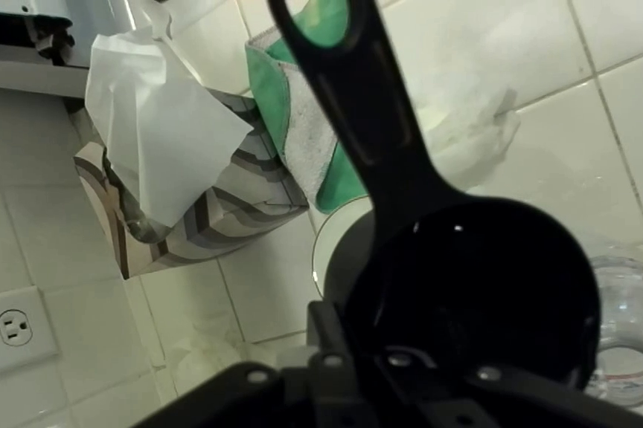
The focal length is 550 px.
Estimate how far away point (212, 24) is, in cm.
51.3
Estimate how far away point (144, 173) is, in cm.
35.7
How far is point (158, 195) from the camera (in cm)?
37.3
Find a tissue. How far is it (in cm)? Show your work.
Location: (173, 134)
Edge pixels: (90, 65), (212, 185)
Apparent size = sqrt((212 - 90)^2 + (185 - 65)^2) = 171 px
Real size: about 10.8 cm
Distance = focal length * real size / apparent size = 550 * 10.8 / 171 = 34.7 cm
